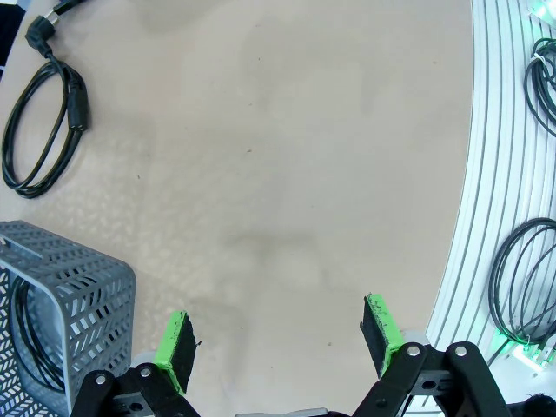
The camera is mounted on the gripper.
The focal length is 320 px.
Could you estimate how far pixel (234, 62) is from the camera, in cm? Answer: 27.4 cm.
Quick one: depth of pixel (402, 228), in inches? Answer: 10.9 in.
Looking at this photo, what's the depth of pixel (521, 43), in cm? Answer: 38.3 cm.
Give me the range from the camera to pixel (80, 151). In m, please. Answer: 0.288 m.
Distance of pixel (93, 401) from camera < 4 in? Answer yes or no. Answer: Yes.
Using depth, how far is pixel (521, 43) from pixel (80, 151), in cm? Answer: 70.3 cm.
